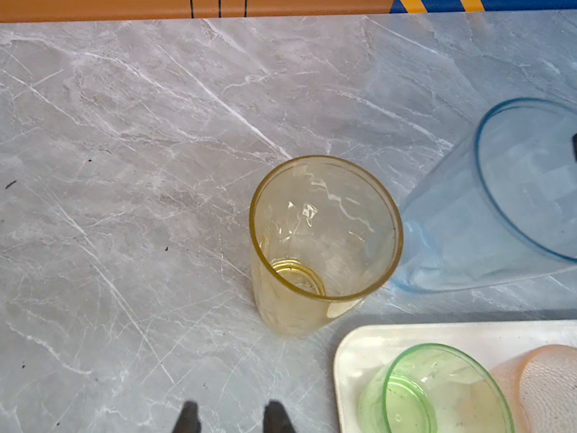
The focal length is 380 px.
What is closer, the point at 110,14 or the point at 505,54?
the point at 110,14

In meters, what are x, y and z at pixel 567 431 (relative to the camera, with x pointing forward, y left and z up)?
(0.246, -0.153, -0.112)

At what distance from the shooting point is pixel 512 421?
9.57 inches

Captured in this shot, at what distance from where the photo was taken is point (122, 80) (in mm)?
421

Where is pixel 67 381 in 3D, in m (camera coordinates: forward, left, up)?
(0.282, 0.173, -0.120)

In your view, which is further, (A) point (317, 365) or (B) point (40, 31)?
(B) point (40, 31)

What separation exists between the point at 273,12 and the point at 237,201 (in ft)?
0.964

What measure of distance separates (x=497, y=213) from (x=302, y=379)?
192mm

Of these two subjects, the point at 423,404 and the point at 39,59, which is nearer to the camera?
the point at 423,404

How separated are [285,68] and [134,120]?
188 millimetres

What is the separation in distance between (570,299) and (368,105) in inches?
9.90

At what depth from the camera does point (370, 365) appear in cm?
32.2

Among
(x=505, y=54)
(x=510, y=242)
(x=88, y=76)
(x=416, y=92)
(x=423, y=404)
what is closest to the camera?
(x=510, y=242)

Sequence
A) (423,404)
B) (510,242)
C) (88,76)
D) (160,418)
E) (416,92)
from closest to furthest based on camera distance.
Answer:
(510,242), (160,418), (423,404), (88,76), (416,92)

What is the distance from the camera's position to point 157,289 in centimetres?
32.4

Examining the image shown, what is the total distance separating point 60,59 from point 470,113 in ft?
1.579

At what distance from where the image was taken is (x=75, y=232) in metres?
0.334

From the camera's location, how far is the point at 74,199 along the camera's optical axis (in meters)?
0.348

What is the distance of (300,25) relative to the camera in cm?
49.8

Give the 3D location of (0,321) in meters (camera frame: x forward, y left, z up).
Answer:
(0.292, 0.241, -0.082)

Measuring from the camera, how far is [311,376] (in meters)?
0.313

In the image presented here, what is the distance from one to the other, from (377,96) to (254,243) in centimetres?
31.4

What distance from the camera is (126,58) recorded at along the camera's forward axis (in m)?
0.437
